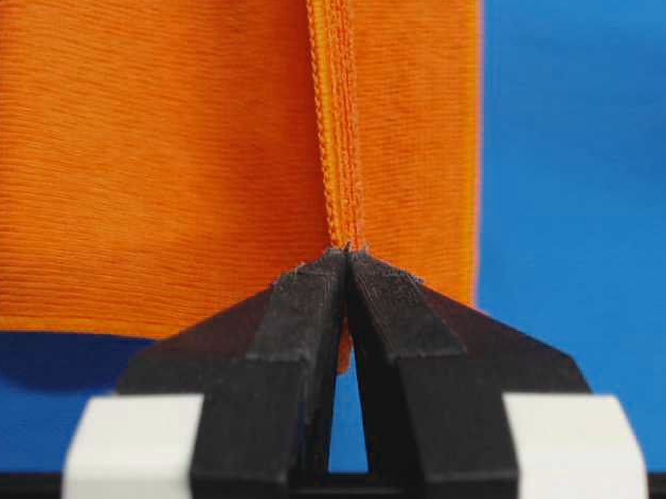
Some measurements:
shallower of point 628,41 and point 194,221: Point 194,221.
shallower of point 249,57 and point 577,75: Point 249,57.
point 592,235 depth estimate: 23 centimetres.
